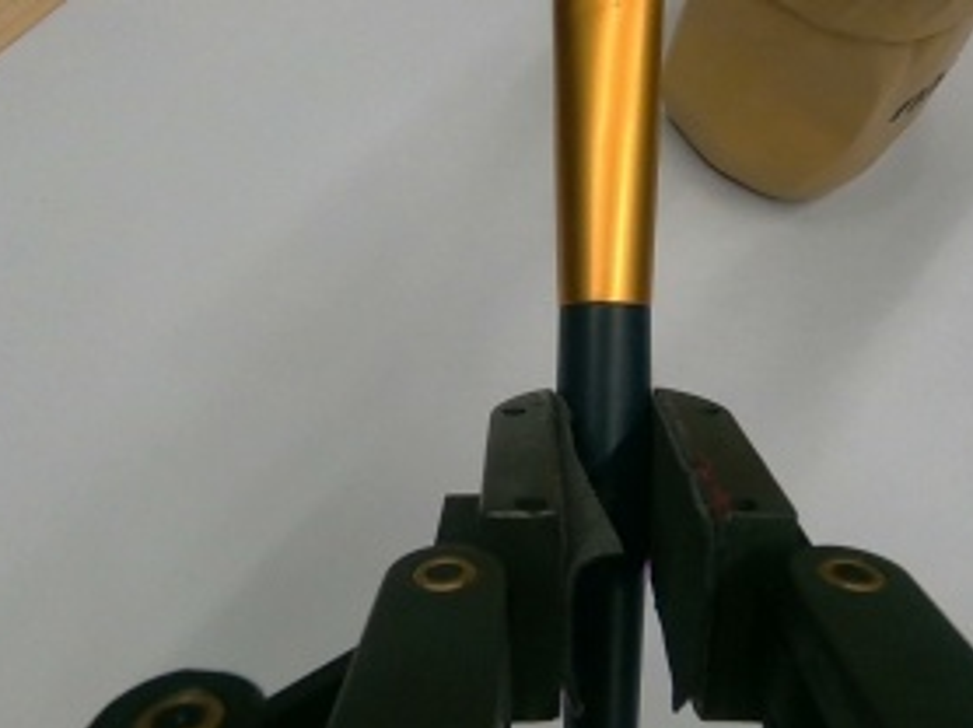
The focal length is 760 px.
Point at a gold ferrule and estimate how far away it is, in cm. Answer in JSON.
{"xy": [617, 166], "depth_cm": 8.6}
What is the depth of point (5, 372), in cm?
20.8
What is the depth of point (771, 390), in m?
0.209
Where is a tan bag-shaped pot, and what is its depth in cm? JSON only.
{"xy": [799, 78], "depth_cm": 18.4}
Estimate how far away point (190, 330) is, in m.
0.212
